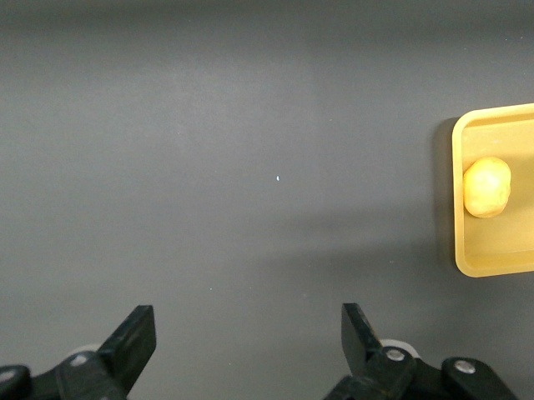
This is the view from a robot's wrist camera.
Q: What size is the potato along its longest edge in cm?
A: 9.3 centimeters.
